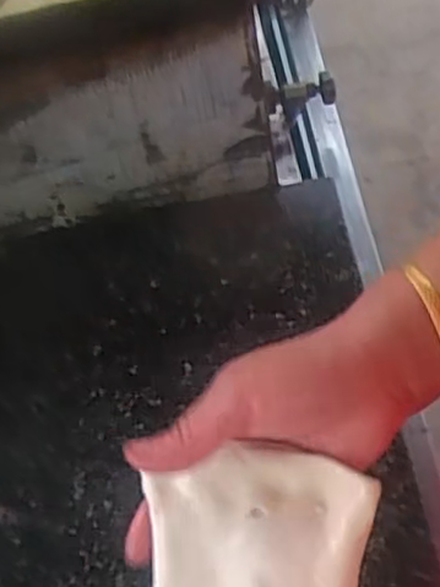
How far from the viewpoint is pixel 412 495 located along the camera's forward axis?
1.643 feet

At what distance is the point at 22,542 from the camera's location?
0.522m

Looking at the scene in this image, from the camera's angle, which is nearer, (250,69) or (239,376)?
(239,376)

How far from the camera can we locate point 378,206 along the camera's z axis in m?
1.612

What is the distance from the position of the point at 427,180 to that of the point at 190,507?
1.375 m

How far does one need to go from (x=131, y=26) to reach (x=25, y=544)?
325 millimetres

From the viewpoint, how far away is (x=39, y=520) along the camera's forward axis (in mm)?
528

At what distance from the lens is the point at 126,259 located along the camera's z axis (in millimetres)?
624

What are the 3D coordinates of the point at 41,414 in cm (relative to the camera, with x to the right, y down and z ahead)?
(-12.2, 8.4, 56.5)

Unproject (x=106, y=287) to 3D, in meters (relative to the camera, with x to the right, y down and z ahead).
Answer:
(-0.084, -0.004, 0.617)

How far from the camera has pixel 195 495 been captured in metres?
0.379

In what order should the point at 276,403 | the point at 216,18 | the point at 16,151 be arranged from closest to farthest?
the point at 276,403 < the point at 216,18 < the point at 16,151

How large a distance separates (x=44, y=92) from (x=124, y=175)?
9.8 centimetres

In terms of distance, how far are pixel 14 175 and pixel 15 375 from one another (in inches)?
5.49

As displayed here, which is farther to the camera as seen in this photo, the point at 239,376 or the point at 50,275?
the point at 50,275

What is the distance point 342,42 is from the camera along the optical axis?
71.44 inches

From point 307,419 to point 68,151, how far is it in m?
0.297

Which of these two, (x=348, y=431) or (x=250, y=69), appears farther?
(x=250, y=69)

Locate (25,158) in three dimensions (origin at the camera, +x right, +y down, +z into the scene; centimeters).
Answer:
(-13.0, -9.0, 56.5)

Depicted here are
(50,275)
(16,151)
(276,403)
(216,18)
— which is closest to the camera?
(276,403)

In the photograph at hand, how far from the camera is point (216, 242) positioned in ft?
2.047

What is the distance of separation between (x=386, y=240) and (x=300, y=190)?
0.988 meters

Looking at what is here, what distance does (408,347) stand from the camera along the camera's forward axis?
0.356 m
